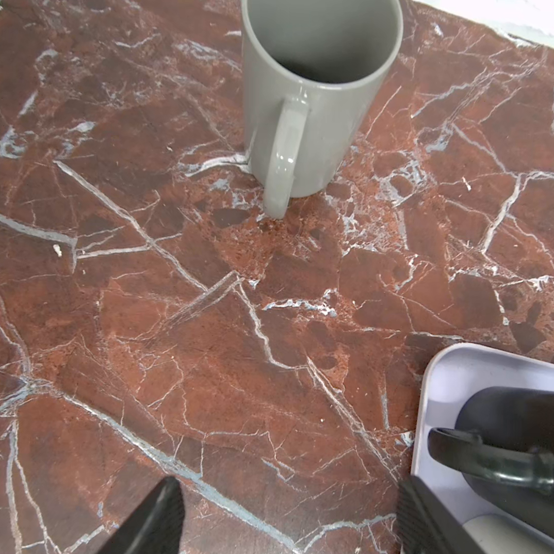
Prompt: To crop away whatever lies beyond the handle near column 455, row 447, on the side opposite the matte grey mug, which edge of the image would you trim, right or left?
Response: right

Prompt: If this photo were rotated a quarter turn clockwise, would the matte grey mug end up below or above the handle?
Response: above

